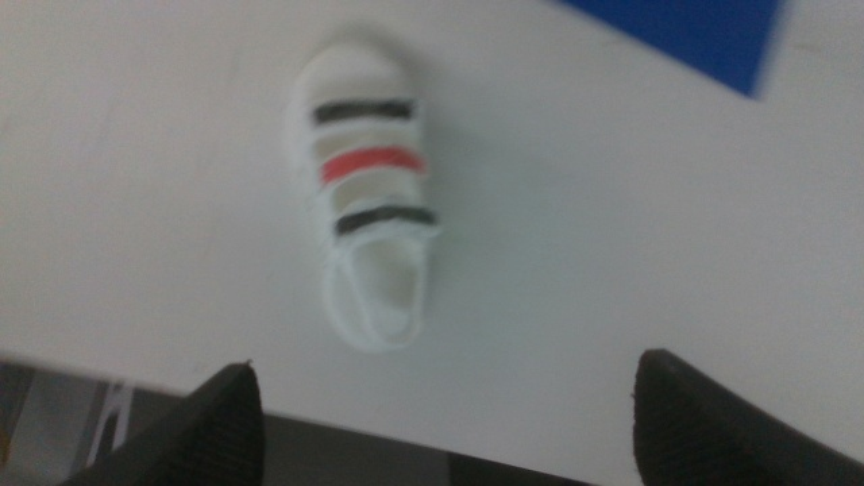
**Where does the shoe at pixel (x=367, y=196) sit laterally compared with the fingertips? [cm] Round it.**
3 cm left

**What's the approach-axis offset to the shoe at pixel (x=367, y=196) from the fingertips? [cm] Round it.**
about 12 cm

